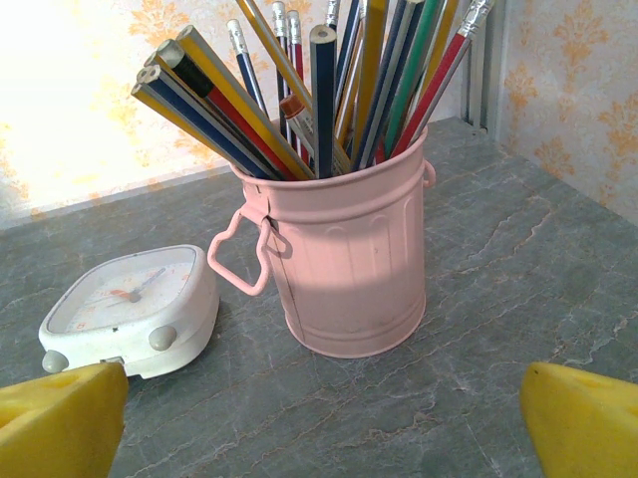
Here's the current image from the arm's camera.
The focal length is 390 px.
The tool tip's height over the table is ten centimetres.
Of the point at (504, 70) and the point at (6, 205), the point at (6, 205) is lower.
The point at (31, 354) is zero centimetres above the table.
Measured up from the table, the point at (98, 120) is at eight centimetres.
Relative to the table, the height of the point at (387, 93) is fifteen centimetres.
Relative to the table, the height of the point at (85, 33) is seventeen centimetres.
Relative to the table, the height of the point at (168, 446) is zero centimetres.
